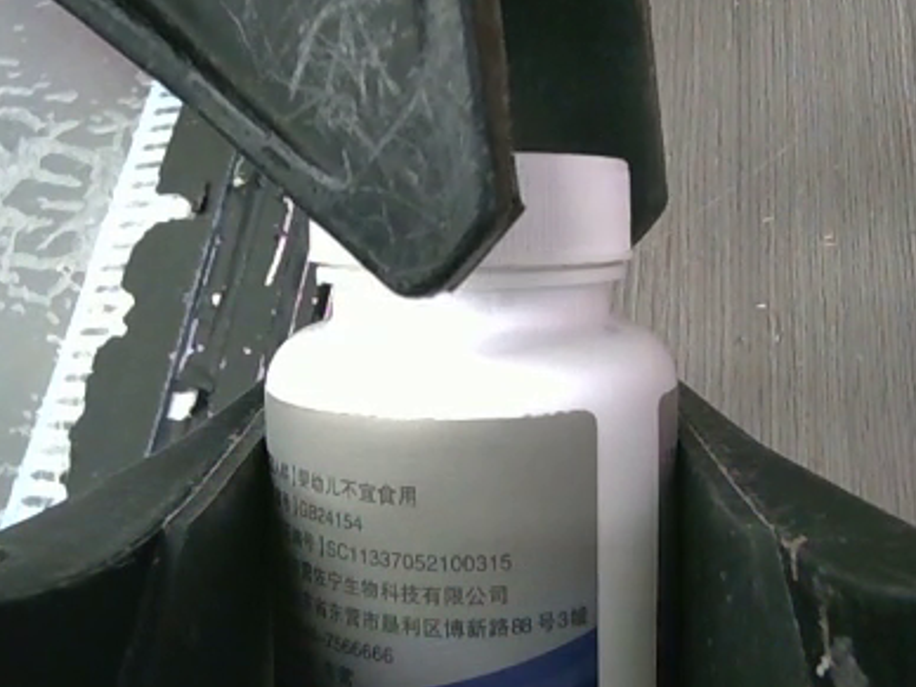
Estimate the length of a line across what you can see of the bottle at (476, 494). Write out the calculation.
Real span ≈ 4.3 cm
Endpoints: (275, 494), (664, 494)
Span in pixels = 664 - 275 = 389 px
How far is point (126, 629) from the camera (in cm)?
7.3
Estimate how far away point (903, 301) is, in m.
0.307
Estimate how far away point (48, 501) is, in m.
0.379
